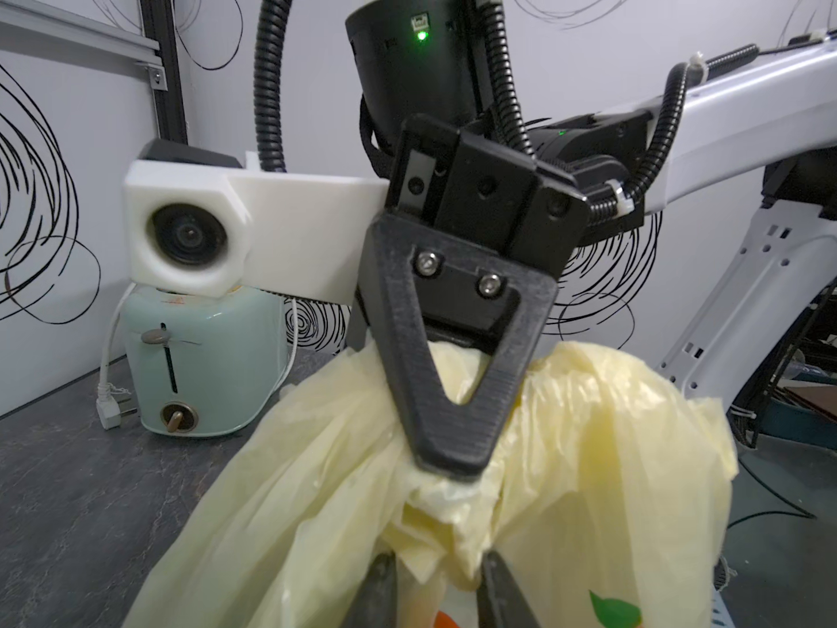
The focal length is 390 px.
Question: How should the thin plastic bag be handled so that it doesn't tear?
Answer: Grip it firmly where the plastic is bunched together, and move it slowly without jerking or stretching it.

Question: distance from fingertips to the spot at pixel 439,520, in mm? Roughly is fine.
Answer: 21 millimetres

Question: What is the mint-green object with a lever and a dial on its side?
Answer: It is a toaster.

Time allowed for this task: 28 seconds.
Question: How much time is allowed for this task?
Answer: The task is allowed 28 seconds.

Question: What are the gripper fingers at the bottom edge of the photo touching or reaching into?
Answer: They are at a pale yellow plastic bag.

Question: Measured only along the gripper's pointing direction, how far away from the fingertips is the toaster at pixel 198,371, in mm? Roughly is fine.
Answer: 313 millimetres

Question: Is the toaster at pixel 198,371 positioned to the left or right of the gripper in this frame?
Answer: left

